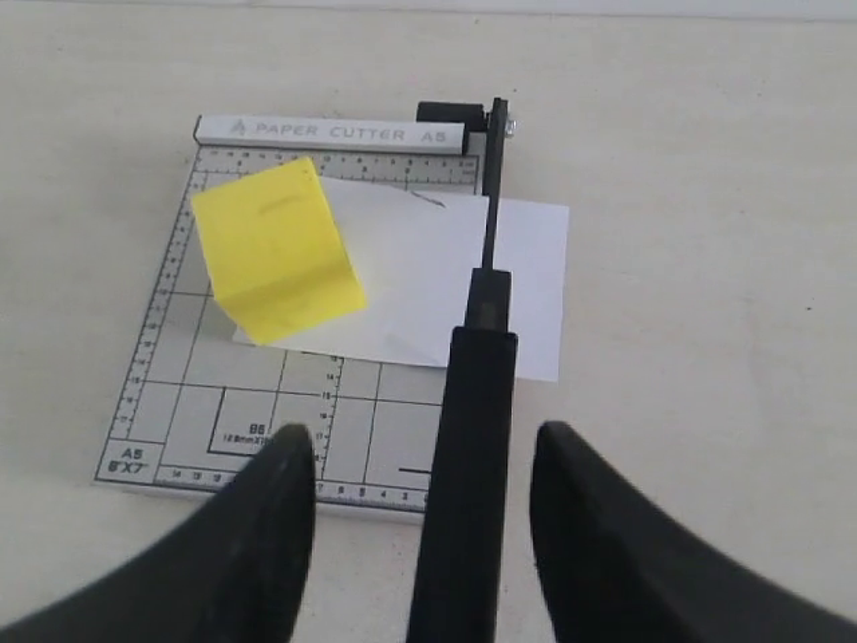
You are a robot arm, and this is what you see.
### For alignment with the cube at (279, 251), what lateral step should the arm take, in cm? Tell me briefly.
About 6.4 centimeters left, I think.

### How far forward, along the gripper's axis, is the cube at (279, 251) from the tips of the jaws, in cm? Tell me briefly.
Something like 18.7 centimeters.

